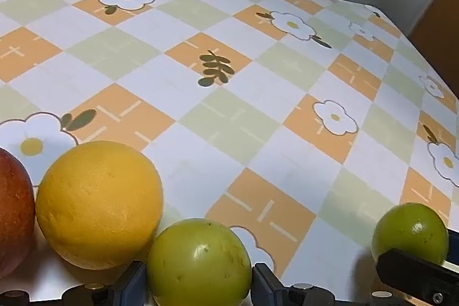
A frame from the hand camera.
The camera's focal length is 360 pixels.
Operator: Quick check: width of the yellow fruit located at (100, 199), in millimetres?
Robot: 52 mm
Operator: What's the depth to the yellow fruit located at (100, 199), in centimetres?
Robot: 13.8 cm
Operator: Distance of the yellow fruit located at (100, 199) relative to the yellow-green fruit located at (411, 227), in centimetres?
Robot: 15.0 cm
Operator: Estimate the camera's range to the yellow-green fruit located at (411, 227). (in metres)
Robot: 0.163 m
